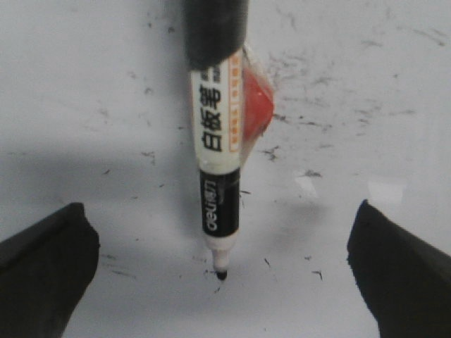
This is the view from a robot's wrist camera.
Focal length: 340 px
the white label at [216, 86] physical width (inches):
0.6
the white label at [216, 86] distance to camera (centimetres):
9.7
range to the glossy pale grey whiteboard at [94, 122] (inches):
5.4
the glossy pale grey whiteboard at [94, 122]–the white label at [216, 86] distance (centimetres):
6.3
